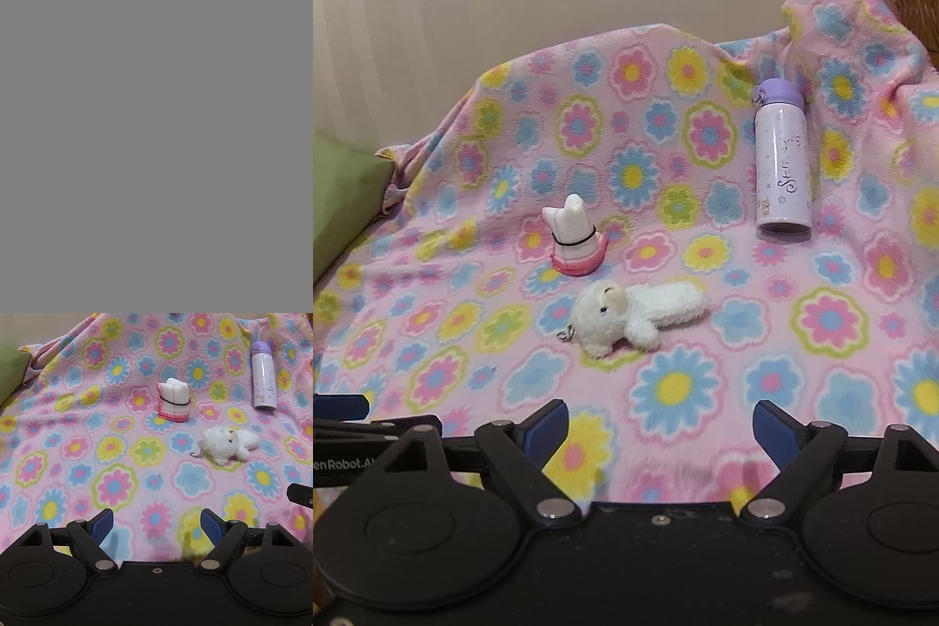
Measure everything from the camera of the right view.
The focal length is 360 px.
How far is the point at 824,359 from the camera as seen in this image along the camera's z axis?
22.7 centimetres

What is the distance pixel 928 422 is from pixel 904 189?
0.675ft

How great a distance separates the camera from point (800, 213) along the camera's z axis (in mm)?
329

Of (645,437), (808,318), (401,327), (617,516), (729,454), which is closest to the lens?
(617,516)

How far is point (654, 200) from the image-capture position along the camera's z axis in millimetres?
418

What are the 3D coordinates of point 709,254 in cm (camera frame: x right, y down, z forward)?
(8.8, -6.2, 37.3)

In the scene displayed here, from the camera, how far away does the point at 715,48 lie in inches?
13.61

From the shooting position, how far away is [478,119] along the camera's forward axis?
42.5cm

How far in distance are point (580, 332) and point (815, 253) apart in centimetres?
24.1

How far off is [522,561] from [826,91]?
0.444 m

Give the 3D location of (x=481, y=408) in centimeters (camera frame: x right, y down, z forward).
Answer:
(-11.8, 7.6, 26.7)

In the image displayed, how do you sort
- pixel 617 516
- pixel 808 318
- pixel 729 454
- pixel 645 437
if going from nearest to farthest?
pixel 617 516, pixel 729 454, pixel 645 437, pixel 808 318

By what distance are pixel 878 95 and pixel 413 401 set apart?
56.0 cm

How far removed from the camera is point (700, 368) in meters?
0.259

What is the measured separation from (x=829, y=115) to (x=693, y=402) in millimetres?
340

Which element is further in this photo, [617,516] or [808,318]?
[808,318]

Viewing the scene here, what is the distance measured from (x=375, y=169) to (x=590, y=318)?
21.18 inches

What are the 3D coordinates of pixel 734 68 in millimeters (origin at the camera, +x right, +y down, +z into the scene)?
(125, -305, 356)

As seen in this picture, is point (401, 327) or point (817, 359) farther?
point (401, 327)

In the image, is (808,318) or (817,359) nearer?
(817,359)

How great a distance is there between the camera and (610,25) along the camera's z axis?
14.38 inches

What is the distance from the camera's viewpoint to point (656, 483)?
201 mm

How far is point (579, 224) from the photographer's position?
1.201 feet
